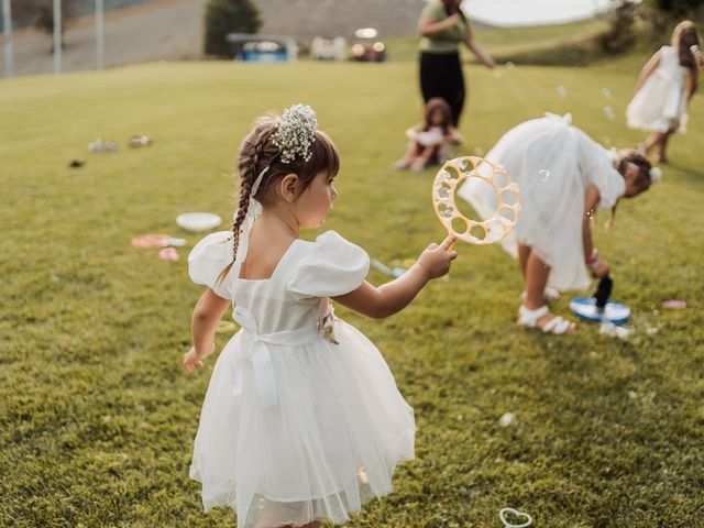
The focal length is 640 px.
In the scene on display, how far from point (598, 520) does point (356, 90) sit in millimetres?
17079

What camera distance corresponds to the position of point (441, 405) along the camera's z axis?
133 inches

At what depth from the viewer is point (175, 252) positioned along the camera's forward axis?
5.27 metres

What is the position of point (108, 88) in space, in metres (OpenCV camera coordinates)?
(-6.89, -4.96, 18.12)

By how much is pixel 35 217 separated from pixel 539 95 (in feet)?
40.8

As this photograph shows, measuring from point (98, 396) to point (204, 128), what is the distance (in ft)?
29.7

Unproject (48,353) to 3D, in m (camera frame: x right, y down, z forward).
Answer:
(-1.73, 0.51, 3.65)

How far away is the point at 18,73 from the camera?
130 ft

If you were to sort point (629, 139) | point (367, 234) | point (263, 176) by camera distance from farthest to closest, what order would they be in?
point (629, 139) > point (367, 234) > point (263, 176)

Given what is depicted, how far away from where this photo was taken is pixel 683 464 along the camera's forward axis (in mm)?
2949

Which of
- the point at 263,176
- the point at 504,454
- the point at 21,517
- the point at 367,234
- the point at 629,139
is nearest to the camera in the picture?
the point at 263,176

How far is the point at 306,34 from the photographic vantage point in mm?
54688

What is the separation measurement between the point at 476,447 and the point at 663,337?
5.86 ft

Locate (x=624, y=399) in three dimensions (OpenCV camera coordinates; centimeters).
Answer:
(146, 73, 344)

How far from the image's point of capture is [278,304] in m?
2.04

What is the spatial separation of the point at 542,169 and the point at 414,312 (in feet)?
4.18

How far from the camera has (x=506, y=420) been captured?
325 cm

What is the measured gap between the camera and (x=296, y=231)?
2096 millimetres

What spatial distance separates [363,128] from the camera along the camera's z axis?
1183 cm

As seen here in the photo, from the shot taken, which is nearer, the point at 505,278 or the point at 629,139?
the point at 505,278

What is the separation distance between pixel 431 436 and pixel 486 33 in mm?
47411

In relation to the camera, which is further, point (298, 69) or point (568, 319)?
point (298, 69)

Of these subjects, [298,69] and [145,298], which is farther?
[298,69]
